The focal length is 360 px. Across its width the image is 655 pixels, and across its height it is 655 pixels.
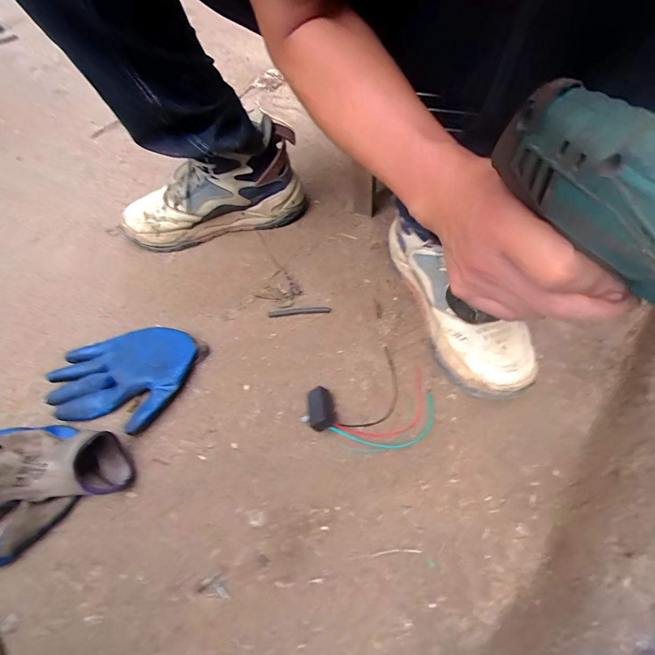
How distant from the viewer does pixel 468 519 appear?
357 millimetres

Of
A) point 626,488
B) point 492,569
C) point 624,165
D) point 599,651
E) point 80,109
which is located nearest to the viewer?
point 624,165

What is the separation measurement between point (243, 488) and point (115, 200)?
57.0cm

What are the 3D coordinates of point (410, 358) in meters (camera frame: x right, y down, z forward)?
(0.104, 0.040, 0.449)

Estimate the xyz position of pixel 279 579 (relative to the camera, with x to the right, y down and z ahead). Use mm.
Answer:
(-45, 239, 339)

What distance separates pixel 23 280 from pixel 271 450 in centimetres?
47.5

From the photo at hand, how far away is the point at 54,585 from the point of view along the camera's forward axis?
0.348 metres

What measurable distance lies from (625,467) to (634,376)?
0.387 feet

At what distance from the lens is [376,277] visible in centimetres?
51.2

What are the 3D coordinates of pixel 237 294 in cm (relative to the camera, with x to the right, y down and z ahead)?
(-12.9, -4.7, 51.5)

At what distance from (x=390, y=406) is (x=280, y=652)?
247mm

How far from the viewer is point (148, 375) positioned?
43.7 cm

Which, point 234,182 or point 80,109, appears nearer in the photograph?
point 234,182

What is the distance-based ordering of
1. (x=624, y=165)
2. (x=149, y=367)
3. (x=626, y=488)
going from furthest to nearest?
(x=149, y=367) > (x=626, y=488) > (x=624, y=165)

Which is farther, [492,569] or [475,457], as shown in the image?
[475,457]

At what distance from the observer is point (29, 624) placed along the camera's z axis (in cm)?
33.4

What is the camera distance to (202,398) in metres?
0.435

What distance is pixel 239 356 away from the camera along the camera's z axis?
0.458 meters

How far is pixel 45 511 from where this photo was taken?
36.7 centimetres

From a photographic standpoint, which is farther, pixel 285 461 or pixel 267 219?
pixel 267 219

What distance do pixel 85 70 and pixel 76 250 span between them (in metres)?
0.346

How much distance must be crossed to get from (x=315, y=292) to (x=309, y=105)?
233 mm

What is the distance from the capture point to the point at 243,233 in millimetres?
576
